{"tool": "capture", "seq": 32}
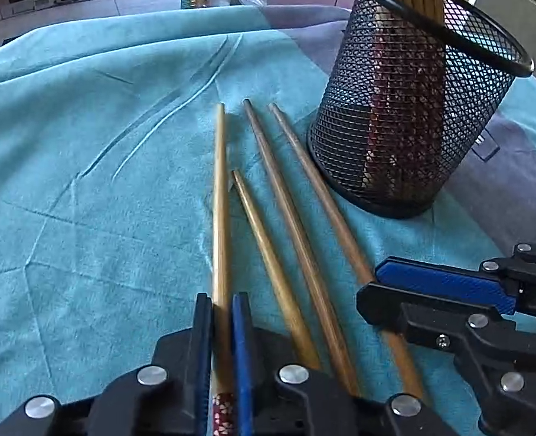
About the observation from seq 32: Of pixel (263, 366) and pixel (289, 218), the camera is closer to pixel (263, 366).
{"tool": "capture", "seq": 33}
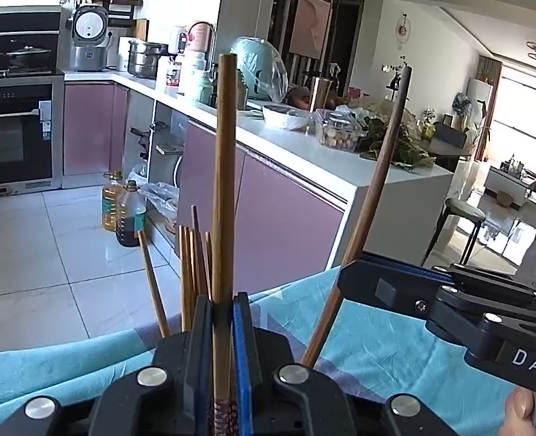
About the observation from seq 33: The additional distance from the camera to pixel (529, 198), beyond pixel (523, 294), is 379.2 centimeters.
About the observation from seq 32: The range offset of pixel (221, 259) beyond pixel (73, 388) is 3.7 centimeters.
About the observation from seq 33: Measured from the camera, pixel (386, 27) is 413.1 centimeters away.
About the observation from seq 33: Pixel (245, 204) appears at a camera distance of 114.0 centimeters.
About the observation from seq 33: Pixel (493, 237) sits 365.7 centimeters from the camera.
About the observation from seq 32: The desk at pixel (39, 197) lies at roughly 13.6 centimeters from the camera.
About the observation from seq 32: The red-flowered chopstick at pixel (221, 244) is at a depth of 14.0 centimeters.
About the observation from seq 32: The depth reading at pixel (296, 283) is 14.1 centimeters.
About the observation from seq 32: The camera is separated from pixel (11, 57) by 17.3 centimeters.
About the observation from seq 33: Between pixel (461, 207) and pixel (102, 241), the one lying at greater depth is pixel (461, 207).
